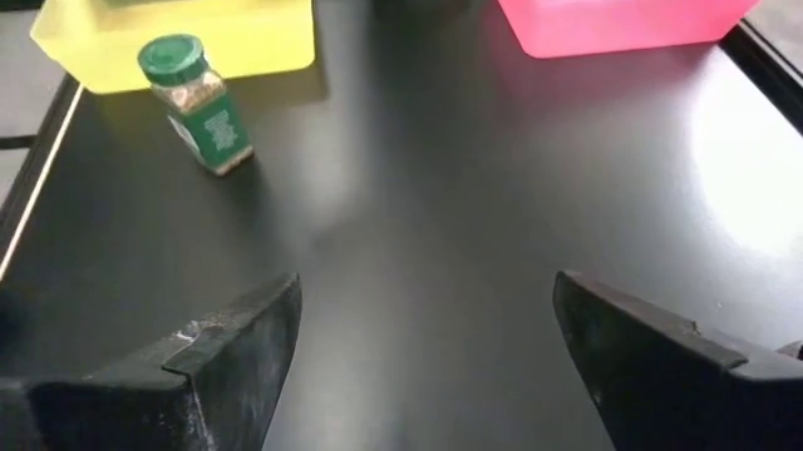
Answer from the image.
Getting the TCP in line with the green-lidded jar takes 16.2 centimetres to the left and 4.6 centimetres up.
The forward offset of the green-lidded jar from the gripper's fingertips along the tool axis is 21.2 centimetres.
